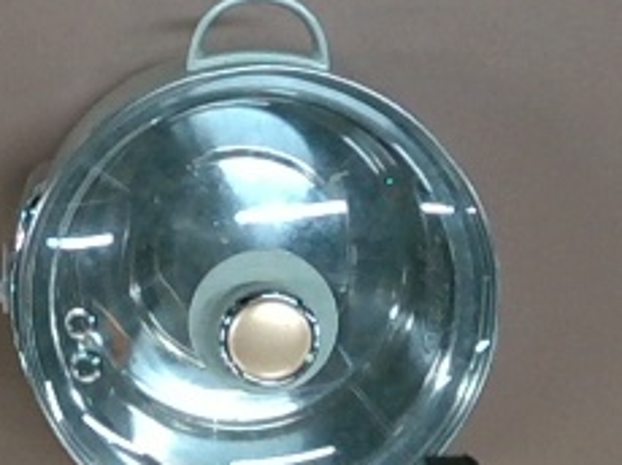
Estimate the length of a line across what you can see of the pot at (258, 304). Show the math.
Actual size: about 24.1 cm
Edge pixels: (80, 464), (424, 127)
Size in pixels = sqrt((424 - 80)^2 + (464 - 127)^2) = 482 px
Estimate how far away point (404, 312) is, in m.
0.572
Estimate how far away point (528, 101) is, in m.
0.652
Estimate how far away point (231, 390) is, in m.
0.598
